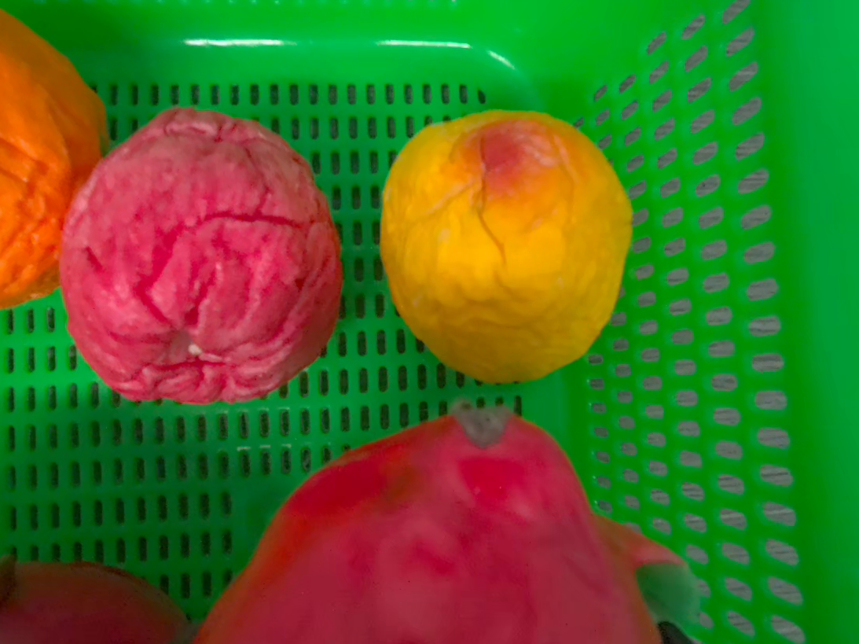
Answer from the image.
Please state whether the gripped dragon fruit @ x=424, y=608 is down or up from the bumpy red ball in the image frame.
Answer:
Down
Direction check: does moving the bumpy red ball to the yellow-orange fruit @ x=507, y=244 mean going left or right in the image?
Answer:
Right
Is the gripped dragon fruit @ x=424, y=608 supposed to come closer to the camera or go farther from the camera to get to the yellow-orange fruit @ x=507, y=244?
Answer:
Farther
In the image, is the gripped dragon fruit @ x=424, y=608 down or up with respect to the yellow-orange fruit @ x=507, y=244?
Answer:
Down
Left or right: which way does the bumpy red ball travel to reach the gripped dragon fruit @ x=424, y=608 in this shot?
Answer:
Right
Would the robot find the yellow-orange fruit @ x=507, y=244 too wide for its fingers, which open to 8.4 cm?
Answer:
Nope
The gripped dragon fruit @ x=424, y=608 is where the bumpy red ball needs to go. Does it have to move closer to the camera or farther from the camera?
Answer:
Closer
